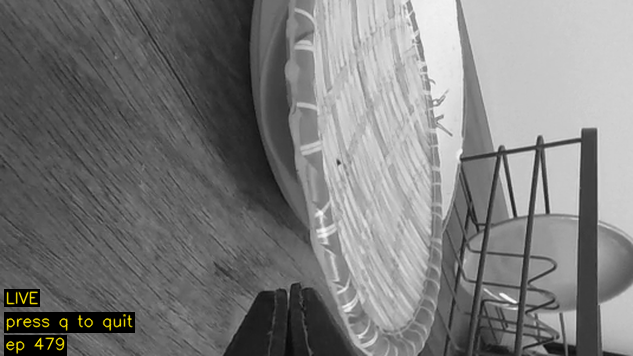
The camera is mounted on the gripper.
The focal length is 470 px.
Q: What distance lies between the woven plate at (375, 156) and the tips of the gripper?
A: 12.4 cm
